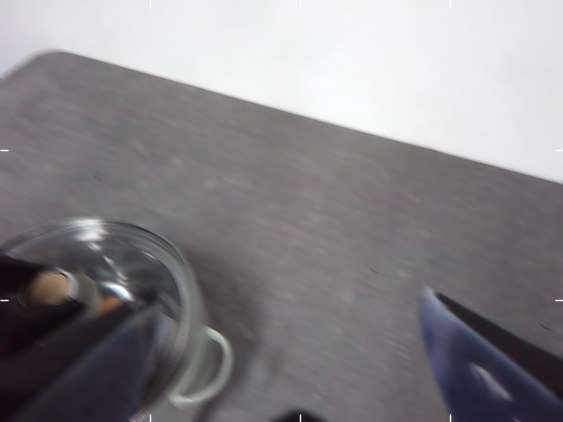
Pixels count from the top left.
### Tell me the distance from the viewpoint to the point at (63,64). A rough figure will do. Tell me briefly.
37 in, roughly.

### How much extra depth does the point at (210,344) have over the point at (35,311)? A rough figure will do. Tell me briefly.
4 in, approximately.

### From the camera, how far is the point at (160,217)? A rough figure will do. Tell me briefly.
Around 27 in.

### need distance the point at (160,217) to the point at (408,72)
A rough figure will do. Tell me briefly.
18 in

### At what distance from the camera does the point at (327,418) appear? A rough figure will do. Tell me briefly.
Looks like 19 in.

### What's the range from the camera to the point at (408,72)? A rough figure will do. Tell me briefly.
28 in from the camera.

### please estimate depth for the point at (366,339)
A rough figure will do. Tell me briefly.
The depth is 22 in.

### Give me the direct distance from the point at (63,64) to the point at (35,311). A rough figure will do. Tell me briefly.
They're about 30 in apart.

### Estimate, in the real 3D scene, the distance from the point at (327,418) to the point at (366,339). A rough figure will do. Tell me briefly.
Estimated: 4 in.

